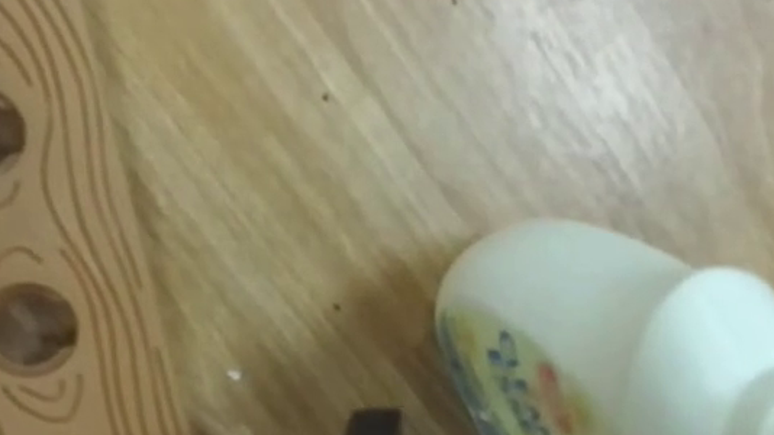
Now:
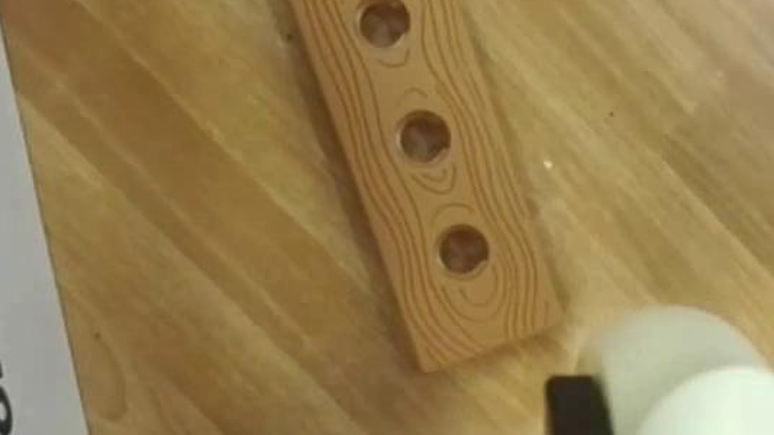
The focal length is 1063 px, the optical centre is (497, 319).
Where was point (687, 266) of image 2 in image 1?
out of view
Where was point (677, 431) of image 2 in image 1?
moved
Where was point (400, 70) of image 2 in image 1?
out of view
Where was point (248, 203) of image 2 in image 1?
out of view
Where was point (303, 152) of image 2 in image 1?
out of view
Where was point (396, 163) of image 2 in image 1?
out of view
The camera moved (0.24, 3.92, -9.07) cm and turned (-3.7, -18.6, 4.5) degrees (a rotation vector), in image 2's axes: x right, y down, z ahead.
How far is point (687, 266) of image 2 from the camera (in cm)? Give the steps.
In image 1: out of view, so can't triangulate
Estimated depth ~ 28.7 cm
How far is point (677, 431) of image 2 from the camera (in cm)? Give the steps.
In image 1: it moved, so can't triangulate
Estimated depth ~ 13.7 cm
